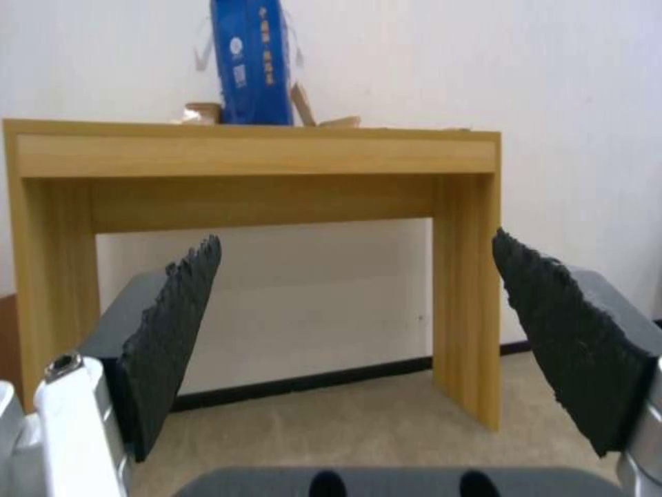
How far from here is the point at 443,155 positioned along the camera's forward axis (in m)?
1.124

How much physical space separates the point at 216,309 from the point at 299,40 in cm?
88.0

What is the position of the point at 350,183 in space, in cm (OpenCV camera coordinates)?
(7.5, -18.7, 134.5)

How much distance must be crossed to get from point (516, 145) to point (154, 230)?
1659 mm

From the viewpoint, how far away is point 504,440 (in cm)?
110.3

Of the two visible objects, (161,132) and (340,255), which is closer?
(161,132)

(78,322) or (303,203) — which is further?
(303,203)

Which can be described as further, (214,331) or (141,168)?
(214,331)

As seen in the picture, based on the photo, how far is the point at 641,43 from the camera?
1.808 meters

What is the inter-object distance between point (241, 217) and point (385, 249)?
25.57 inches

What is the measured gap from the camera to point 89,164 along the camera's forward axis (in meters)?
0.870

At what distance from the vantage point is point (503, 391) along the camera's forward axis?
1.383 m

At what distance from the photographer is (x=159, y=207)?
3.972 feet

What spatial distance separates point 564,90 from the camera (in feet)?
5.569

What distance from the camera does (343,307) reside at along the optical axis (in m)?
1.505

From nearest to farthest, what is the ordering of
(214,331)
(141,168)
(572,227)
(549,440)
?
(141,168)
(549,440)
(214,331)
(572,227)

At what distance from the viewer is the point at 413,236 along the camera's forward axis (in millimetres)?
1568

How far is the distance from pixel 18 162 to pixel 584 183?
7.522 feet

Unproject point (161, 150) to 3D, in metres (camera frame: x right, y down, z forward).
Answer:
(-0.463, -0.197, 0.916)

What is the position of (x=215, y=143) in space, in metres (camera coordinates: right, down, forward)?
(-0.329, -0.218, 0.953)

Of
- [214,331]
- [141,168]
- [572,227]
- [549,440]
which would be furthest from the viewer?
[572,227]

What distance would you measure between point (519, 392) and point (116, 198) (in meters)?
1.636

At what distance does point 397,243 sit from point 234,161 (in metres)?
0.843
